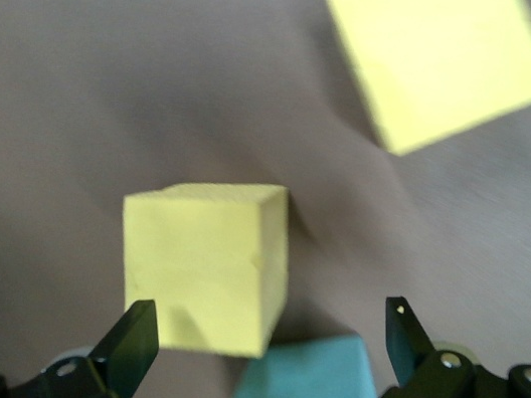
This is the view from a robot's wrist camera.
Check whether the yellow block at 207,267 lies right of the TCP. No
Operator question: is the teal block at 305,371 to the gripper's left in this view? No
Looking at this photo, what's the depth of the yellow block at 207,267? 14.8 centimeters
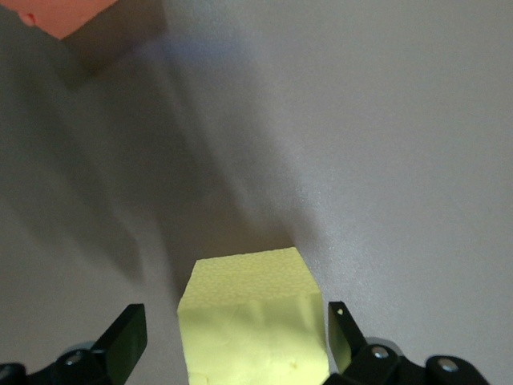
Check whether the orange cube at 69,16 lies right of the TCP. No
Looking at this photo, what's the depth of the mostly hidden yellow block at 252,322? 12.3 centimeters
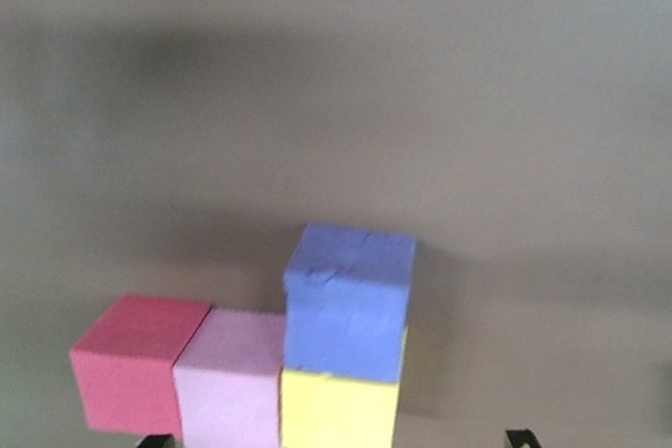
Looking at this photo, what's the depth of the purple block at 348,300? 27.2 centimeters
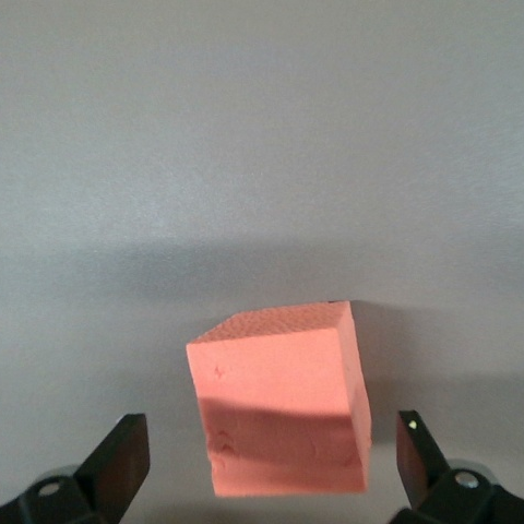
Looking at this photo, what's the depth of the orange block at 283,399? 15.3 centimeters
